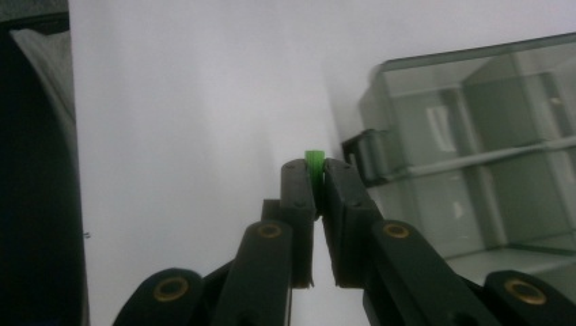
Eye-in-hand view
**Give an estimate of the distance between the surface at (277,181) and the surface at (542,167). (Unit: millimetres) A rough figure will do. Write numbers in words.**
one hundred twenty-one millimetres

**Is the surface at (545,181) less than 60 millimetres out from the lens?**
nope

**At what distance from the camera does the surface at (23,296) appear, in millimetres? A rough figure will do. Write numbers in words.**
one hundred fifty-nine millimetres

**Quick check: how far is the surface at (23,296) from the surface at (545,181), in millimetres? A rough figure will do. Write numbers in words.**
two hundred sixty-five millimetres

